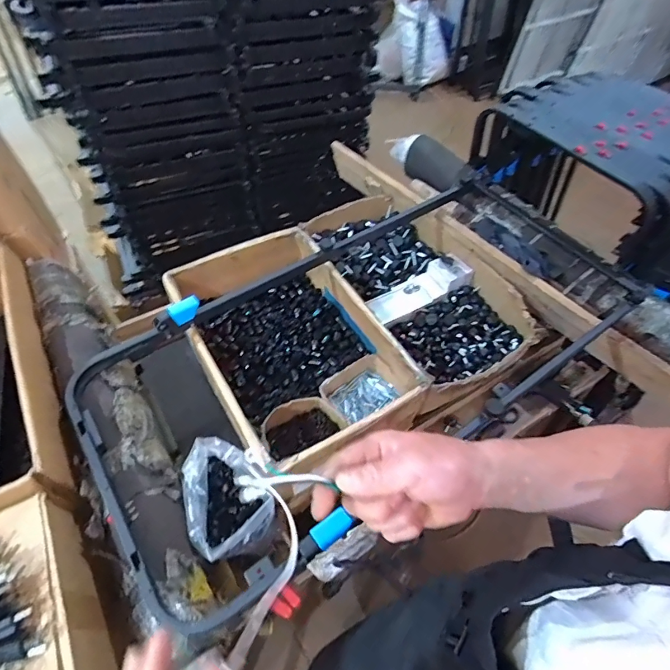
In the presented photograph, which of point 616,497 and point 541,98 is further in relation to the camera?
point 541,98

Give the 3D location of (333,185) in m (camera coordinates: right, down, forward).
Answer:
(-0.007, -0.750, 2.183)

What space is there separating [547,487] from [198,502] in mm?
532

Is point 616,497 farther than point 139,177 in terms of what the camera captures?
No

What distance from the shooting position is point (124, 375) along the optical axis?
2.629 feet

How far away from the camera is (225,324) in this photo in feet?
3.437

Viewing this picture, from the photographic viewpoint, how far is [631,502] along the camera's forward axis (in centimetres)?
41.8

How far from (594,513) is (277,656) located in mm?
791

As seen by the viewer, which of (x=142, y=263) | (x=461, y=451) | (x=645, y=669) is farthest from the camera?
(x=142, y=263)

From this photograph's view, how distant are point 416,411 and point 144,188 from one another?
150.9 centimetres

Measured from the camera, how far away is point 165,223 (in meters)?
1.916

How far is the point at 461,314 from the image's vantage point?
106.4 centimetres

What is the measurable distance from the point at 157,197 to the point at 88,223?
544 millimetres

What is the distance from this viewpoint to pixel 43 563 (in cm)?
57.5

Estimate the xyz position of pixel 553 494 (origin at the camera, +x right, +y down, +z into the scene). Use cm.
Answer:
(20.8, 15.1, 41.3)

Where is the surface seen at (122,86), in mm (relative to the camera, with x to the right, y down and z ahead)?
(-676, -788, 1383)

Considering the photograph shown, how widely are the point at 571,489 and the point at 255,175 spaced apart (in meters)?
1.585

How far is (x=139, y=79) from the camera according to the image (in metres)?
1.375

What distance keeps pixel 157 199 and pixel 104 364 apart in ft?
4.191

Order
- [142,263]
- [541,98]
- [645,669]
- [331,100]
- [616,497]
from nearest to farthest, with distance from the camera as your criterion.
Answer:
[645,669] → [616,497] → [541,98] → [142,263] → [331,100]

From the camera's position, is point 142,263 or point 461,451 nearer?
point 461,451

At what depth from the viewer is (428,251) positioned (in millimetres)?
1181

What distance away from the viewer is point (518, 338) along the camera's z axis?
998mm
